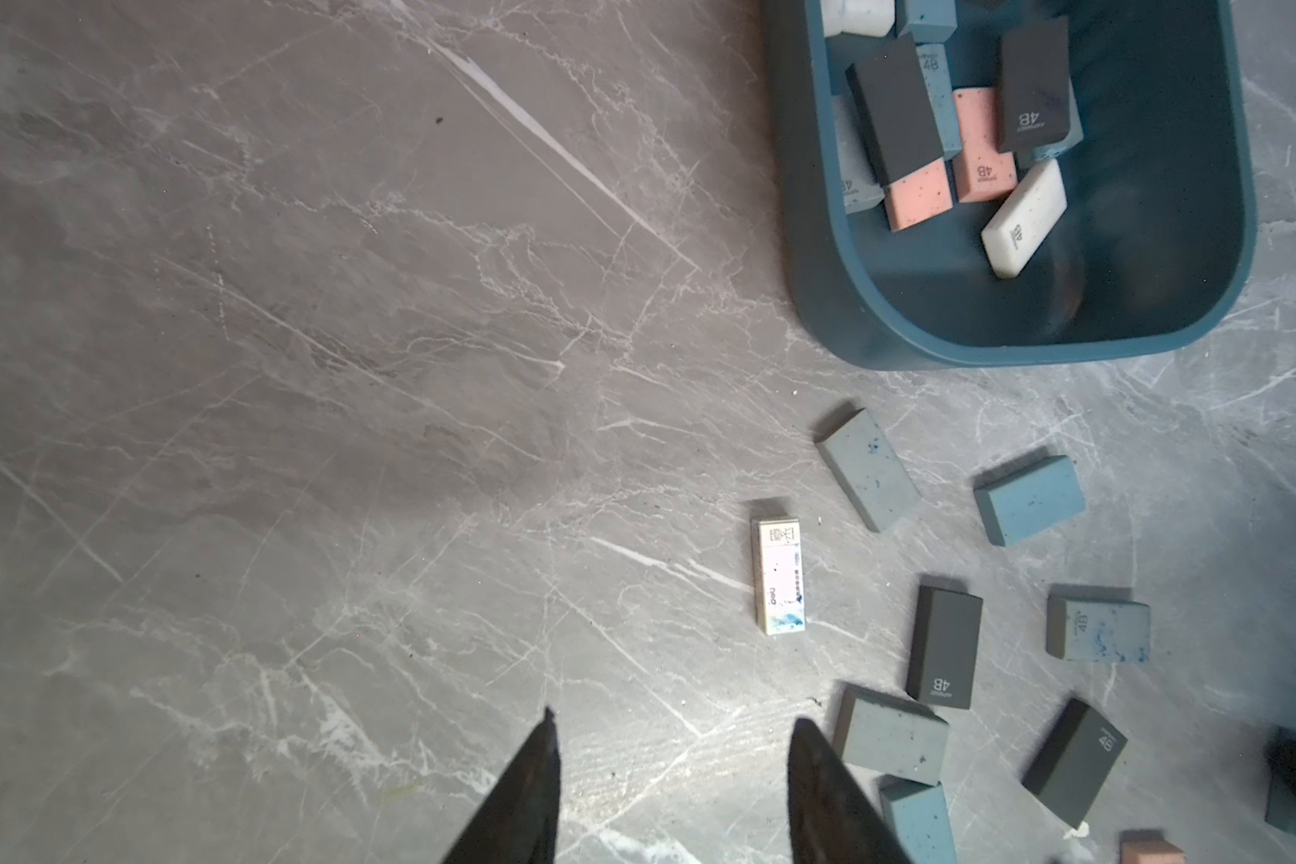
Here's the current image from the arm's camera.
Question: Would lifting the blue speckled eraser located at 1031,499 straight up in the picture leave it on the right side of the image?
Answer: Yes.

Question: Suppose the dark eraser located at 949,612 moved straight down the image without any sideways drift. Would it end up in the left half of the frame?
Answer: No.

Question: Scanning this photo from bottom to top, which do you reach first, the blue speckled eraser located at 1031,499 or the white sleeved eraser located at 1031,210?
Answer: The blue speckled eraser.

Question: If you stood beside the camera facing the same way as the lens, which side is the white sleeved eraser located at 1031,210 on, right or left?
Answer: Right.

